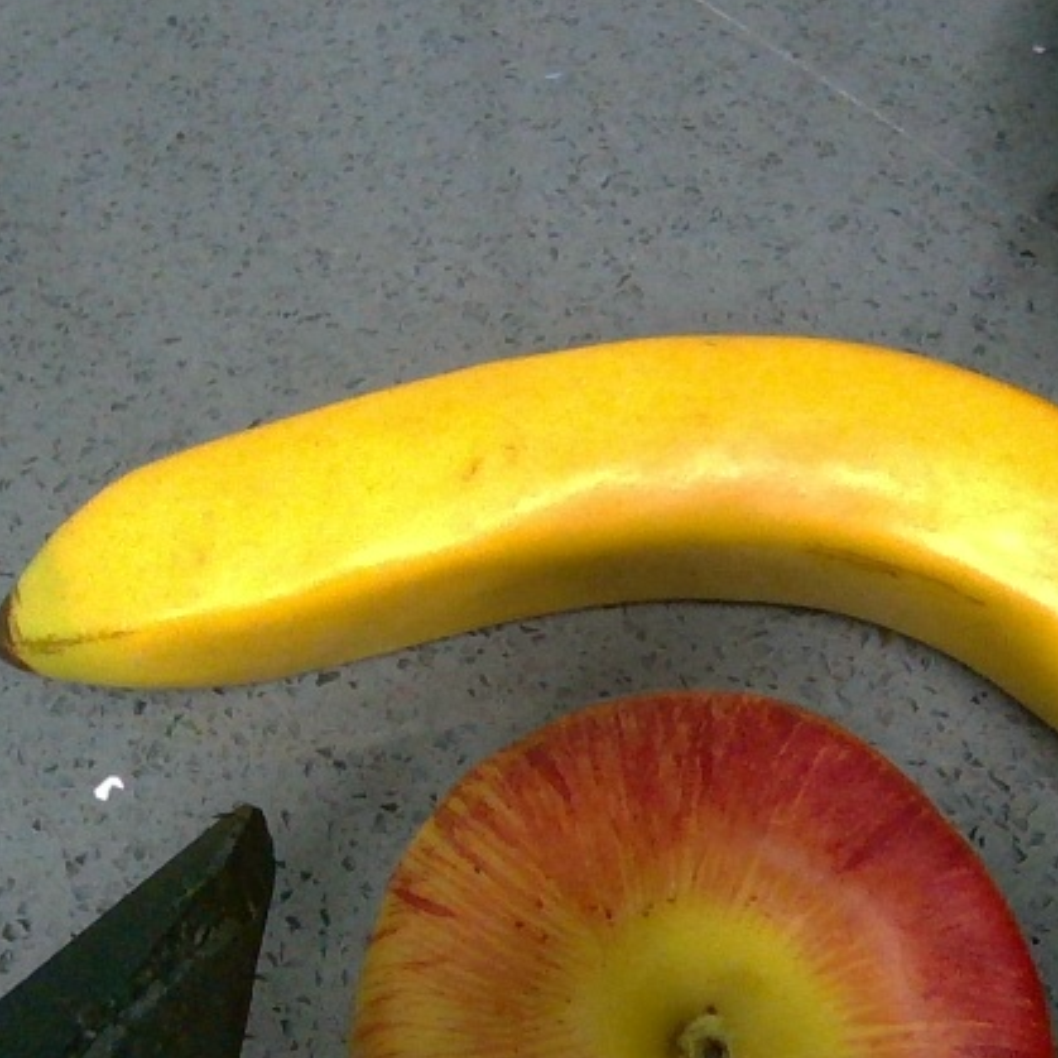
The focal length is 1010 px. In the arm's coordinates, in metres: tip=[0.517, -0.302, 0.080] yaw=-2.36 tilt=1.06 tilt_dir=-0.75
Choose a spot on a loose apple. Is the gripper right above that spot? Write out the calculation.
Loose apple: pixel (789, 852)
Going straight down, the gripper lands at: (673, 823)
Error right in the picture ~ 0.009 m
Error up in the picture ~ -0.008 m
Picture right, in the arm's axes = (cos(yaw), sin(yaw)) = (cos(-2.36), sin(-2.36)) = (-0.710, -0.704)
Picture up, in the arm's axes = (-sin(yaw), cos(yaw)) = (0.704, -0.710)
Move = error right * picture right + error up * picture up = 0.009 * (-0.710, -0.704) + (-0.008) * (0.704, -0.710) = (-0.012, -0.001) m
Target = tip + move = (0.517, -0.302) + (-0.012, -0.001) = (0.505, -0.303) m
Distance to move = sqrt((-0.012)**2 + (-0.001)**2) = 0.012 m
Lined up (within 0.02 m)? 0.012 < 0.02, so yes
